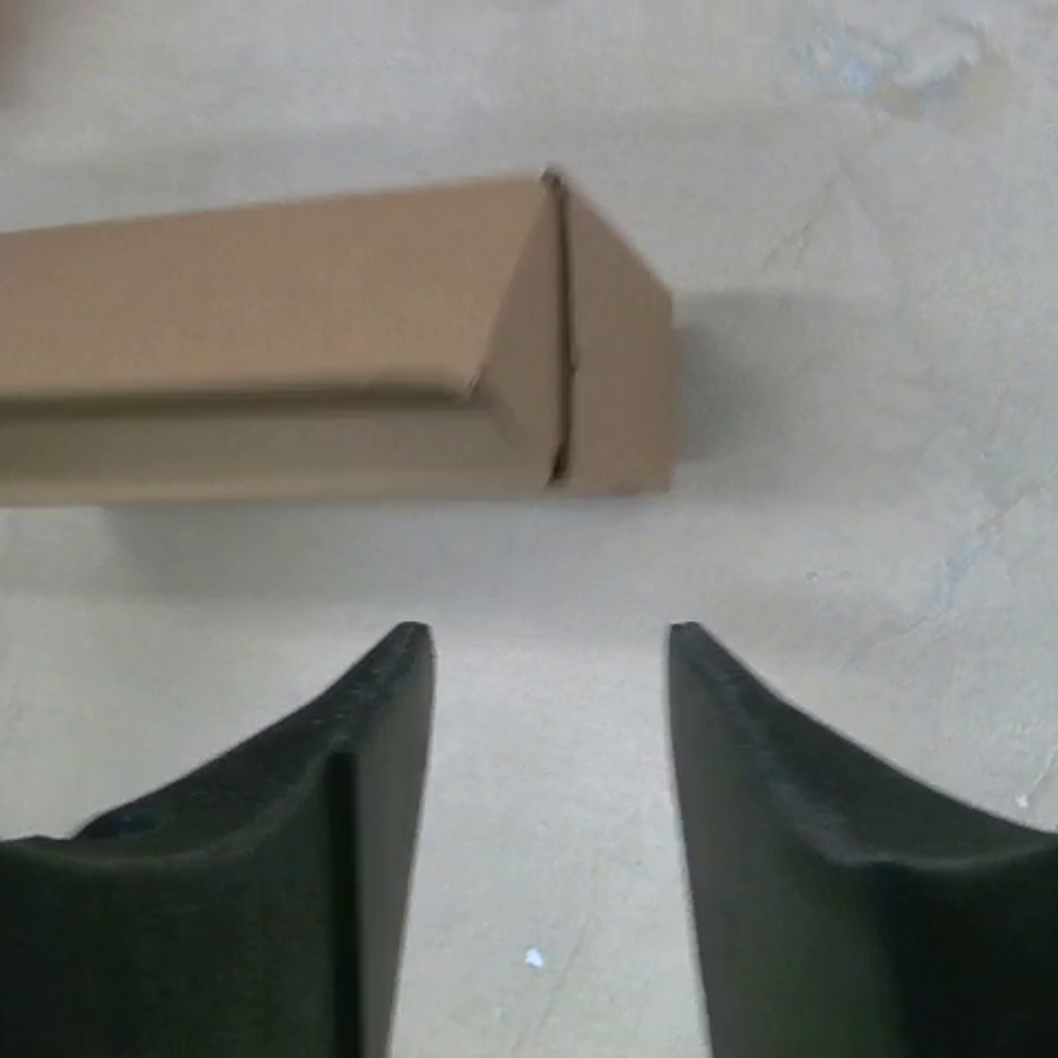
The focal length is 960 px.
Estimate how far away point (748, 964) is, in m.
0.081
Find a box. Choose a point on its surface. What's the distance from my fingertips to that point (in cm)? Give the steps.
Where the fingertips would meet: at (547, 642), depth ≈ 15.0 cm
Box: at (400, 342), depth ≈ 14.3 cm
Ahead = object depth - fingertip depth = 14.3 - 15.0 = -0.7 cm
Right of the fingertips ≈ -2.2 cm
Down from the fingertips ≈ -4.5 cm
Straight-line distance = sqrt(ahead^2 + right^2 + down^2) = sqrt((-0.7)^2 + (-2.2)^2 + (-4.5)^2) = 5.1 cm
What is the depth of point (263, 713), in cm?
29.2
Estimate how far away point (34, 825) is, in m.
0.314
